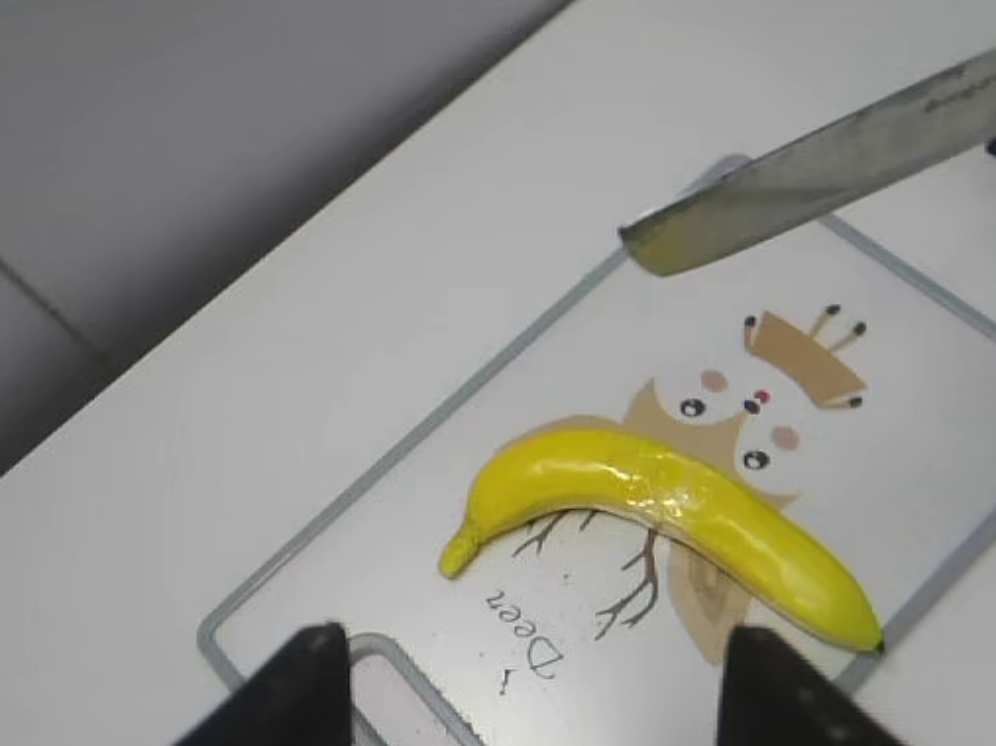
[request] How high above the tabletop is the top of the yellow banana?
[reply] 1.4 inches.
